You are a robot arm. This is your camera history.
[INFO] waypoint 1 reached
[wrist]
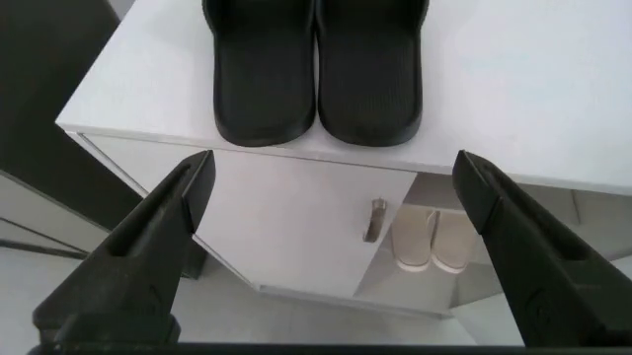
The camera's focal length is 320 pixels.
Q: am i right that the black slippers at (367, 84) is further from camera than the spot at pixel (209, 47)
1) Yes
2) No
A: 2) No
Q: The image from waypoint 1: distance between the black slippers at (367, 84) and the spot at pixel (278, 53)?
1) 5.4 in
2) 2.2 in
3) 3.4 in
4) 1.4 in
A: 3) 3.4 in
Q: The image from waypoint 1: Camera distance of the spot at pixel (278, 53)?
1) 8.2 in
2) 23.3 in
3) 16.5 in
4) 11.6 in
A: 4) 11.6 in
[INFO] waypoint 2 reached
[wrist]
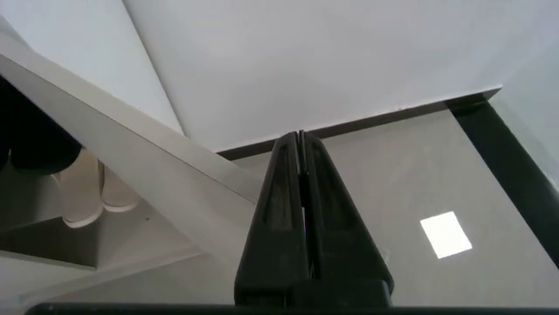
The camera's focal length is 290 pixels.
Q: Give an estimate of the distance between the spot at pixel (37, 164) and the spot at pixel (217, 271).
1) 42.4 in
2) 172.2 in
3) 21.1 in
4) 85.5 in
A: 3) 21.1 in
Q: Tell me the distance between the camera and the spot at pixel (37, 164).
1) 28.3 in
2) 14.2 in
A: 2) 14.2 in
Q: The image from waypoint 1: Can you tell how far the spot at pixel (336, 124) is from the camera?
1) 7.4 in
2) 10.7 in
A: 2) 10.7 in
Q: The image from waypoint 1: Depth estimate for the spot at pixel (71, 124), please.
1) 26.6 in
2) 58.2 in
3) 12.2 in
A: 3) 12.2 in
